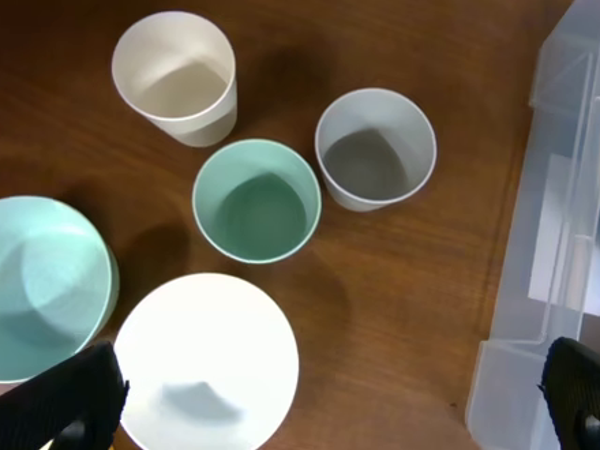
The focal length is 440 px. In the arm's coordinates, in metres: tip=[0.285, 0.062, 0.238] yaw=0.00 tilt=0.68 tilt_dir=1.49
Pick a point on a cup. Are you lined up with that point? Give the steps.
Cup: at (374, 132)
Where the gripper would land if lowered straight down: (314, 323)
Offset right in the picture ≈ 0.043 m
Offset up in the picture ≈ 0.145 m
Picture right, in the arm's axes = (cos(yaw), sin(yaw)) = (cos(0.00), sin(0.00)) = (1.000, 0.000)
Picture up, in the arm's axes = (-sin(yaw), cos(yaw)) = (0.000, 1.000)
Move = offset right × picture right + offset up × picture up = 0.043 × (1.000, 0.000) + 0.145 × (0.000, 1.000) = (0.043, 0.145) m
Target = tip + move = (0.285, 0.062) + (0.043, 0.145) = (0.328, 0.207) m
Distance to move = √(0.043² + 0.145²) = 0.151 m
Lined up (within 0.02 m)? 0.151 ≥ 0.02, so no
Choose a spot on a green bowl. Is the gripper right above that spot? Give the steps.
Green bowl: at (17, 293)
Where the gripper would land if lowered straight down: (314, 323)
Offset right in the picture ≈ -0.221 m
Offset up in the picture ≈ 0.019 m
Picture right, in the arm's axes = (cos(yaw), sin(yaw)) = (cos(0.00), sin(0.00)) = (1.000, 0.000)
Picture up, in the arm's axes = (-sin(yaw), cos(yaw)) = (0.000, 1.000)
Move = offset right × picture right + offset up × picture up = -0.221 × (1.000, 0.000) + 0.019 × (0.000, 1.000) = (-0.221, 0.019) m
Target = tip + move = (0.285, 0.062) + (-0.221, 0.019) = (0.064, 0.081) m
Distance to move = √((-0.221)² + 0.019²) = 0.222 m
Lined up (within 0.02 m)? 0.222 ≥ 0.02, so no
